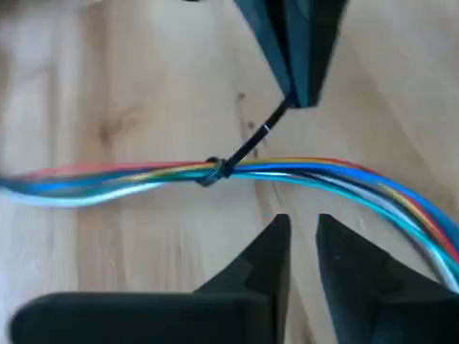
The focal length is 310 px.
Measured from the camera, the thin stiff dark plastic ziptie near <227, 168> is 186 mm away.
To center on the thin stiff dark plastic ziptie near <227, 168>, the arm must translate left.
